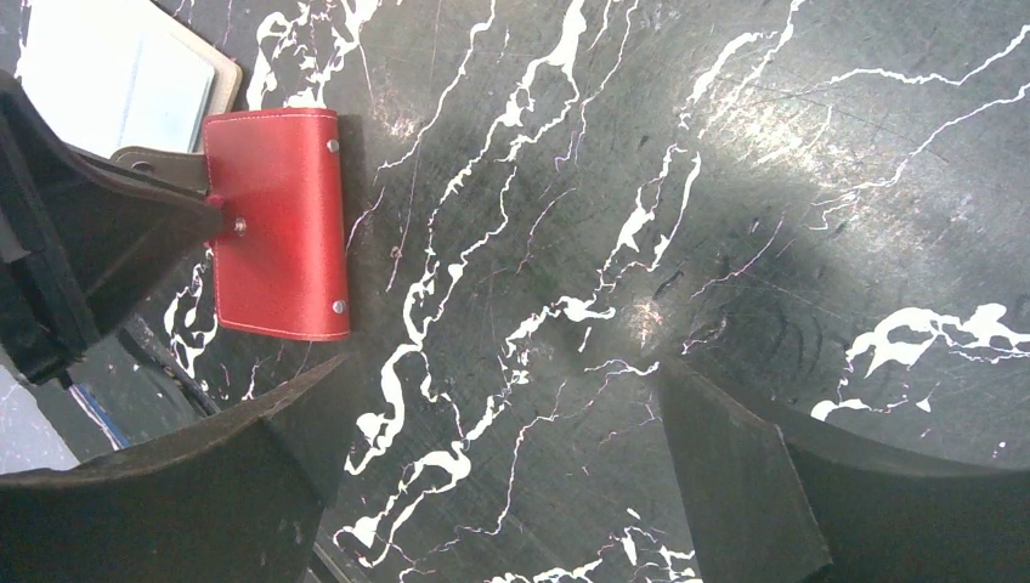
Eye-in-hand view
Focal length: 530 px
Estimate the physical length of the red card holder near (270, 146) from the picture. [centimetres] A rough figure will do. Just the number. 10
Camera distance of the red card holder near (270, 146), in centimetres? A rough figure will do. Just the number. 23
